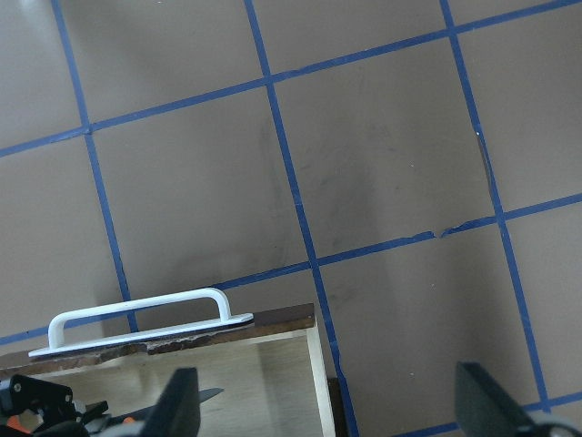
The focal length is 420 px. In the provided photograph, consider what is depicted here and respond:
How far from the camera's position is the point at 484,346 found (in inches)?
20.79

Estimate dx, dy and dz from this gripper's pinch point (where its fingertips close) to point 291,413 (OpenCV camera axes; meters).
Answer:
(-0.016, 0.133, 0.250)

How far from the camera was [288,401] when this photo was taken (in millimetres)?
410

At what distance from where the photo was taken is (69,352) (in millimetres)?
370

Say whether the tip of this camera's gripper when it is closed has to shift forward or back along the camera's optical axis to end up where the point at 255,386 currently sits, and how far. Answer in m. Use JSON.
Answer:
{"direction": "forward", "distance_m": 0.253}

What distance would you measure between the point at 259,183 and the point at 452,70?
282 mm

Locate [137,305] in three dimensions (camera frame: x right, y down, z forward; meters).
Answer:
(-0.149, 0.084, 0.394)

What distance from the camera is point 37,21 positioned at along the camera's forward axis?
0.550 metres

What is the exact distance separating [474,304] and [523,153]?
19.9 cm

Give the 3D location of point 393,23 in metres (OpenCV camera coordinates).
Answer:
(0.123, -0.244, 0.533)

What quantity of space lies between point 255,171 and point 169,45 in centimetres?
19.7

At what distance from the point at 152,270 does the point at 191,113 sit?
0.210 meters

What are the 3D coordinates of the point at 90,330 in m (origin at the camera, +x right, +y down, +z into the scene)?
(-0.268, 0.150, 0.547)

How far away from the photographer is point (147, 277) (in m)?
0.544

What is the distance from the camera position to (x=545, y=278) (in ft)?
1.724

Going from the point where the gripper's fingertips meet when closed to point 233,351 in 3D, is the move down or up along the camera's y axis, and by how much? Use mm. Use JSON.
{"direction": "down", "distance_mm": 74}

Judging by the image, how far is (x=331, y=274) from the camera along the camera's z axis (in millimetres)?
535

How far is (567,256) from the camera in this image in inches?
20.64

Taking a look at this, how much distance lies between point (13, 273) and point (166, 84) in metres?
0.320

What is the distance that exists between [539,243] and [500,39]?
0.261 metres

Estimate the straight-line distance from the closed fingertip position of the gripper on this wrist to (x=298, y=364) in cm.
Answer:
26.5

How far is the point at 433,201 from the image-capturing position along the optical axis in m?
0.531
